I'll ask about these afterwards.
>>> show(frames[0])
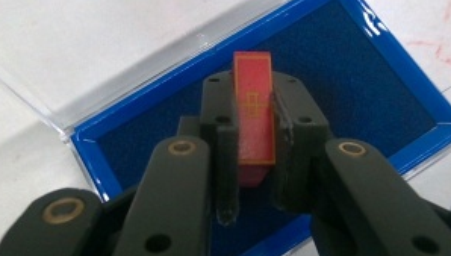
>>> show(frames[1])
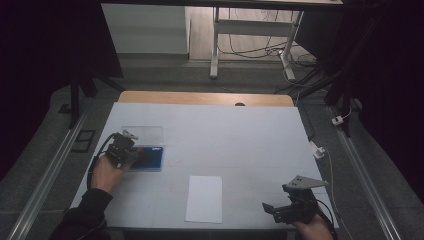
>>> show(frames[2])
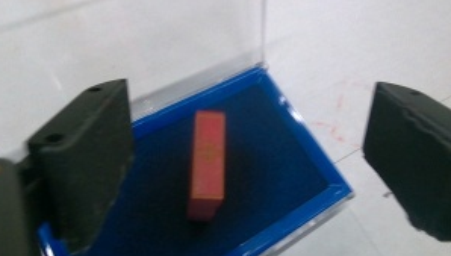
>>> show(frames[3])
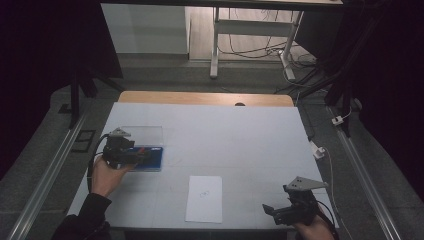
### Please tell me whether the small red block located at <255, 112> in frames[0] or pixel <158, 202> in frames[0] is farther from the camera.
the small red block located at <255, 112> in frames[0]

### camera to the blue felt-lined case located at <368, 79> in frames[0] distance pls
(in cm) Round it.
13 cm

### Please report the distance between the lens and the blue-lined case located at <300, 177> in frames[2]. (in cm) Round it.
16 cm

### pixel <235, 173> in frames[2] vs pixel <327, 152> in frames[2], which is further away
pixel <327, 152> in frames[2]

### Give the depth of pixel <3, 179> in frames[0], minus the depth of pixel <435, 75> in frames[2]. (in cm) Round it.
-8 cm

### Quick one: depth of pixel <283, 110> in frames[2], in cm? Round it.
17 cm

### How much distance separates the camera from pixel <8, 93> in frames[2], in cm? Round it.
17 cm

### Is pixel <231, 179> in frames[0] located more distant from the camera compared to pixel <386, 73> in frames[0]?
no

